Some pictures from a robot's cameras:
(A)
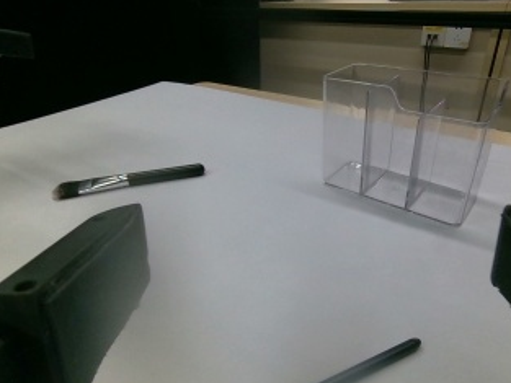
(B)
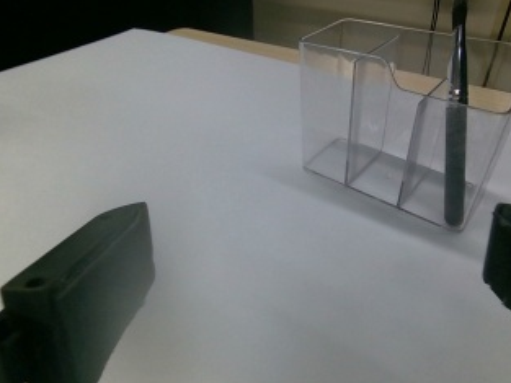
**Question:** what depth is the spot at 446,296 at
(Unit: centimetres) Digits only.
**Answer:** 18.2

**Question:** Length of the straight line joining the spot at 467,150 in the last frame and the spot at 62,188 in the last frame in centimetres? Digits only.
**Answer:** 28.8

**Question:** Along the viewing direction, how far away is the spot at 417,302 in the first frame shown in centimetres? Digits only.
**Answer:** 20.4

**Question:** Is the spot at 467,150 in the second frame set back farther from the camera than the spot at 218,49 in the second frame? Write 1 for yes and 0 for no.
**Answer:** 0

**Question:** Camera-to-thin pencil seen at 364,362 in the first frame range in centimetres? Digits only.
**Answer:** 17.5

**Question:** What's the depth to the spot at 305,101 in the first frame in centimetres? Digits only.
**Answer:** 62.0

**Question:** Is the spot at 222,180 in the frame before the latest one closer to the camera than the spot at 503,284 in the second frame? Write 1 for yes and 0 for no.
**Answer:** 0

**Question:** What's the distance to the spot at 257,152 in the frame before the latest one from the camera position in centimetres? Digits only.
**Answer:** 40.5

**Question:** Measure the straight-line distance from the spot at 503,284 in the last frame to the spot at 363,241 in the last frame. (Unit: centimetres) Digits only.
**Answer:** 14.1

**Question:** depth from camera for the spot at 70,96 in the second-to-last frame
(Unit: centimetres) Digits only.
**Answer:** 94.1

